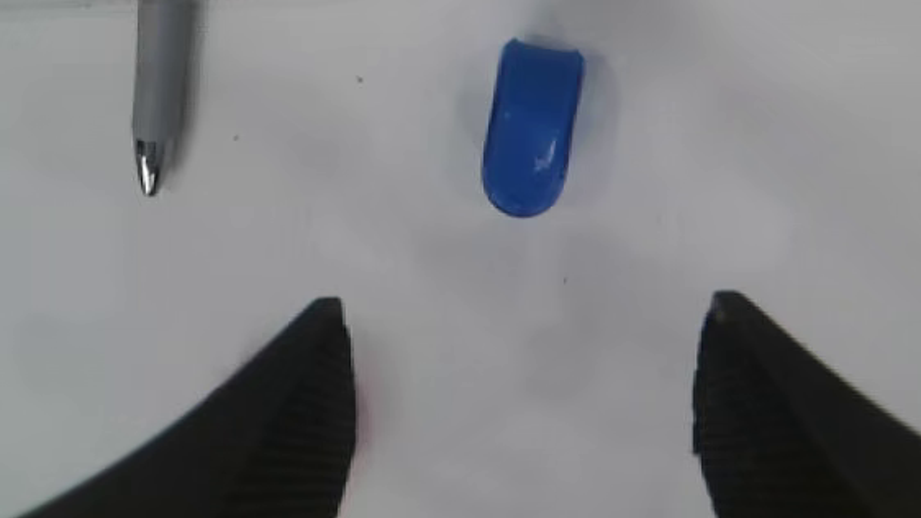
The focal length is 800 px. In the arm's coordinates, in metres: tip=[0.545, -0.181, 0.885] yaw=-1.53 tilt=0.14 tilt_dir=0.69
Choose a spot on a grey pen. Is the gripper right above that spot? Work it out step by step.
Grey pen: at (166, 33)
Spot straight below the gripper: (537, 182)
Error right in the picture ≈ -0.094 m
Error up in the picture ≈ 0.026 m
Picture right, in the arm's axes = (cos(yaw), sin(yaw)) = (cos(-1.53), sin(-1.53)) = (0.041, -0.999)
Picture up, in the arm's axes = (-sin(yaw), cos(yaw)) = (0.999, 0.041)
Move = error right × picture right + error up × picture up = -0.094 × (0.041, -0.999) + 0.026 × (0.999, 0.041) = (0.022, 0.095) m
Target = tip + move = (0.545, -0.181) + (0.022, 0.095) = (0.567, -0.086) m
Distance to move = √(0.022² + 0.095²) = 0.098 m
Lined up (within 0.02 m)? 0.098 ≥ 0.02, so no
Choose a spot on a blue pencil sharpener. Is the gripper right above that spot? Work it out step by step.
Blue pencil sharpener: at (533, 130)
Spot straight below the gripper: (537, 182)
Error right in the picture ≈ -0.002 m
Error up in the picture ≈ 0.010 m
Picture right, in the arm's axes = (cos(yaw), sin(yaw)) = (cos(-1.53), sin(-1.53)) = (0.041, -0.999)
Picture up, in the arm's axes = (-sin(yaw), cos(yaw)) = (0.999, 0.041)
Move = error right × picture right + error up × picture up = -0.002 × (0.041, -0.999) + 0.010 × (0.999, 0.041) = (0.010, 0.002) m
Target = tip + move = (0.545, -0.181) + (0.010, 0.002) = (0.555, -0.179) m
Distance to move = √(0.010² + 0.002²) = 0.010 m
Lined up (within 0.02 m)? 0.010 < 0.02, so yes
